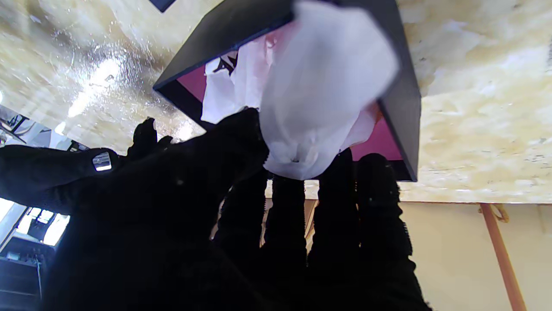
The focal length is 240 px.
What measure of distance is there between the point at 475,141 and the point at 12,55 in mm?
587

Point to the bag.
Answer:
[319, 91]

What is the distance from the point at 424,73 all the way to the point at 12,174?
34.2 centimetres

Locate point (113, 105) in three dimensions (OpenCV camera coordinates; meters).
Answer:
(-0.258, -0.086, 0.377)

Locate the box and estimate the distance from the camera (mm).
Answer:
[405,99], 135 mm

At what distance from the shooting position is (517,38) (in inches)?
5.15

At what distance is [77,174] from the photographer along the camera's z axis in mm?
204

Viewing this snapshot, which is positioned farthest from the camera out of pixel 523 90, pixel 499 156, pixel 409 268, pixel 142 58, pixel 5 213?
pixel 5 213

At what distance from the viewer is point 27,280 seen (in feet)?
12.245

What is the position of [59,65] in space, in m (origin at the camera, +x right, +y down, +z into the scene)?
(-0.289, -0.127, 0.313)

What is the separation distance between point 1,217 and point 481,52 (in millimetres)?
4068

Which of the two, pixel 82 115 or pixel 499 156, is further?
pixel 82 115

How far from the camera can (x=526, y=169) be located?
221 mm

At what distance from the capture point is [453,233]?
323mm

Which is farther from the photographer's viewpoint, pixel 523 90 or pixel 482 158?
pixel 482 158

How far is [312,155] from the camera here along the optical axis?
10.9cm

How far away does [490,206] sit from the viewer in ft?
1.020

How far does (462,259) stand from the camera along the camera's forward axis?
30.3 cm

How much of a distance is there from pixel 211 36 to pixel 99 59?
228 millimetres
